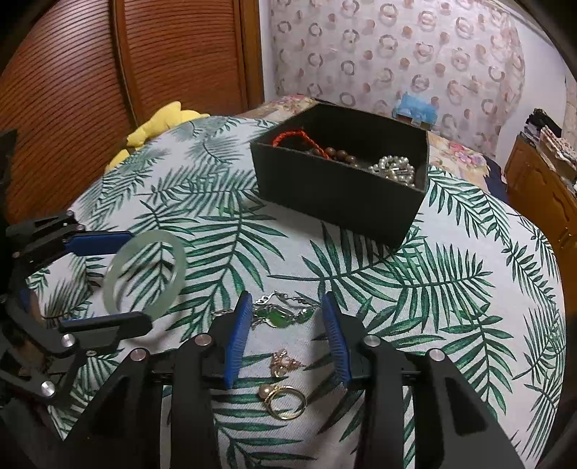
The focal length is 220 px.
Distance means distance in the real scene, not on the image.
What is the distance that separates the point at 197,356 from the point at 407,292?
13.1cm

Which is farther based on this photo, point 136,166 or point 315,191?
point 136,166

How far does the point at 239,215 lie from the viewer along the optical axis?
0.185 metres

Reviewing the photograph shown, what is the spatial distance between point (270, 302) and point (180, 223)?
0.371ft

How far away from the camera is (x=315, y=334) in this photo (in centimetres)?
12.1

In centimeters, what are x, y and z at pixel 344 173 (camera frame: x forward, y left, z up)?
(13.2, -3.6, 4.4)

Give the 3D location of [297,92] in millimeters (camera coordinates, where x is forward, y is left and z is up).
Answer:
(1854, -102, 1503)

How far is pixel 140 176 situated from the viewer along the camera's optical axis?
0.822 ft

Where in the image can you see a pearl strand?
[395, 169]

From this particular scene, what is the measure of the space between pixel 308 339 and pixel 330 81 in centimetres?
217.6

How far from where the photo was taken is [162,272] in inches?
6.01

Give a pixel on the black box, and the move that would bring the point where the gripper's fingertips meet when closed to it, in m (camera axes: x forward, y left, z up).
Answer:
[339, 194], offset (0.018, -0.034, 0.070)

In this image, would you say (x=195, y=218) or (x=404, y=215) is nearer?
(x=404, y=215)

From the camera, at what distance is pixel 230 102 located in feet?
3.521

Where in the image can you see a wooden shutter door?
(72, 90)

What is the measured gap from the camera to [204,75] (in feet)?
2.719

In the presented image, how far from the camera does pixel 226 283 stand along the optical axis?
0.146 m

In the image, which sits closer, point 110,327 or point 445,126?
point 110,327

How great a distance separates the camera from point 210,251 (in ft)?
0.536
